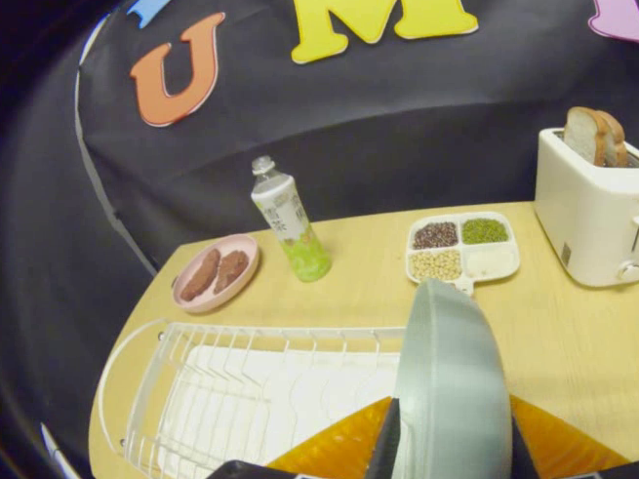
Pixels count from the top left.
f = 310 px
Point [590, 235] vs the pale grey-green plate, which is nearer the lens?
It's the pale grey-green plate.

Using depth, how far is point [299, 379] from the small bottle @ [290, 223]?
It's about 23.4 centimeters.

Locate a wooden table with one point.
[624, 358]

